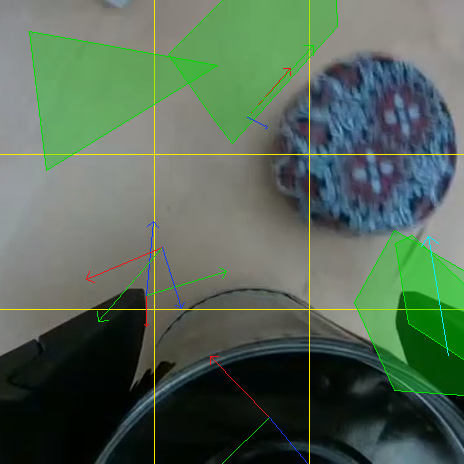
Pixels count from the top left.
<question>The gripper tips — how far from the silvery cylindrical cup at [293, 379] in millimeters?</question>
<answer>31</answer>
